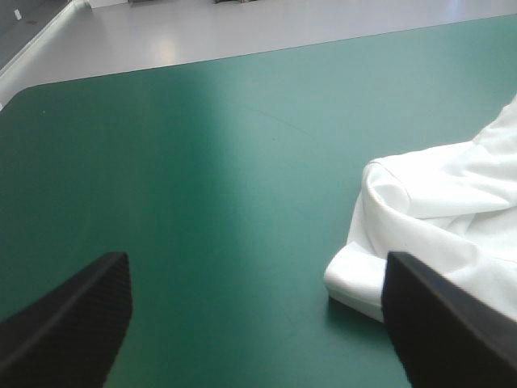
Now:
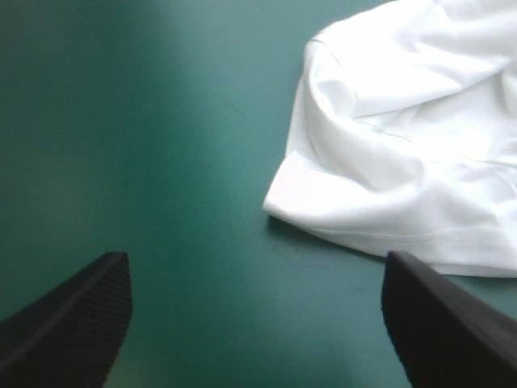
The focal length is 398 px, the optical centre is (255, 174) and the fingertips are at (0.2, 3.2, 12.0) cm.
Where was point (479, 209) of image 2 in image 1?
out of view
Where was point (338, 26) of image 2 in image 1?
[393, 158]
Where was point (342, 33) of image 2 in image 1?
[396, 161]
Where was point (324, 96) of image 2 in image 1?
[381, 196]
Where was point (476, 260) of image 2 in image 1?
out of view
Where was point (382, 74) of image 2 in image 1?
[433, 188]
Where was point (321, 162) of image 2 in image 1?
[378, 254]
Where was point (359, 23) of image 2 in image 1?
[412, 157]
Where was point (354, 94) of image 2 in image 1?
[407, 196]
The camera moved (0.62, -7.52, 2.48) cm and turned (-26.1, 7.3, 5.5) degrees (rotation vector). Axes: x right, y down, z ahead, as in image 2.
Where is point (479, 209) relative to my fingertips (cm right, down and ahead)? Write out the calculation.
In image 1: out of view, so can't triangulate
Depth by eye ≈ 22.0 cm
Right of the camera ≈ 12.2 cm
Down from the camera ≈ 1.9 cm
From the fingertips = (right, down, depth) − fingertips = (12.2, 1.9, 22.0) − (0.2, 3.2, 12.0) = (12.0, -1.3, 10.0) cm
Between the fingers? no
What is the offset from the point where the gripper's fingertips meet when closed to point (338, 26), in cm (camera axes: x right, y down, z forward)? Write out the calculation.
In image 1: (393, 158)
Lens distortion: small
Corrected for the turn = (393, 158) rotated by (26.1, -7.3, -5.5) degrees = (341, -50)
Shift in y = -50 − 26 = -76 px
Pixels from centre = -50 − 174 = -224 px
Depth = (focal length × move down − pixels from centre × move ahead) ÷ shift = (398 × (-7.52) − (-224) × 2.48) ÷ (-76) = (-2992.96 − (-555.52)) ÷ (-76) = -2437.44 ÷ (-76) = 32.1 cm
Right of the camera = (x − centre x) × depth ÷ focal length = (338 − 255) × 32.1 ÷ 398 = 6.7 cm
Down from the camera = (y − centre y) × depth ÷ focal length = (26 − 174) × 32.1 ÷ 398 = -11.9 cm
From the fingertips = (right, down, depth) − fingertips = (6.7, -11.9, 32.1) − (0.2, 3.2, 12.0) = (6.5, -15.1, 20.1) cm
Between the fingers? no
